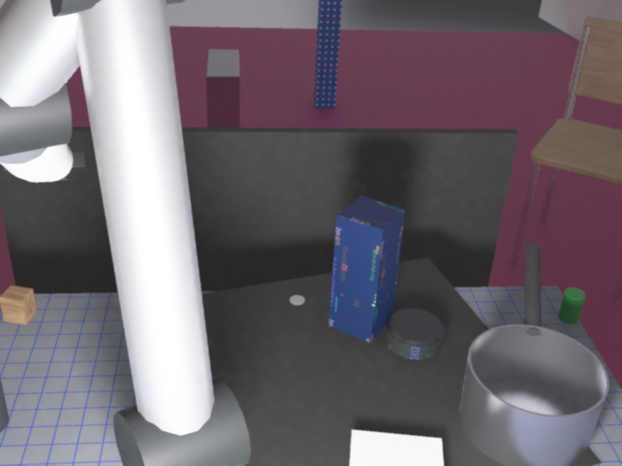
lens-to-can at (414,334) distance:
1.095 m
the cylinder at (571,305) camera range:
1.175 m
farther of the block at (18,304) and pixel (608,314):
Pixel (608,314)
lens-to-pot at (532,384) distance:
1.061 m
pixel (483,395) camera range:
0.922 m
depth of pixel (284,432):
0.970 m
